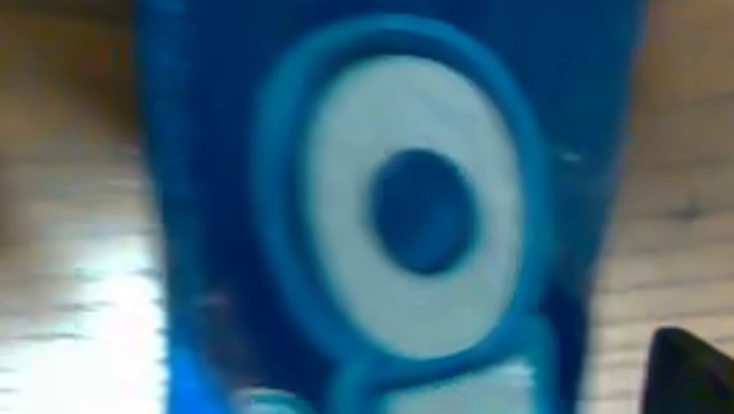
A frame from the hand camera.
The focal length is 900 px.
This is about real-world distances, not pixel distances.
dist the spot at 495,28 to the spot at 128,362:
0.068 metres
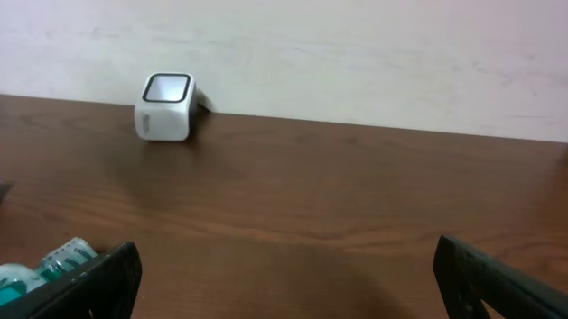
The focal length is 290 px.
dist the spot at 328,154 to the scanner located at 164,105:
0.274 metres
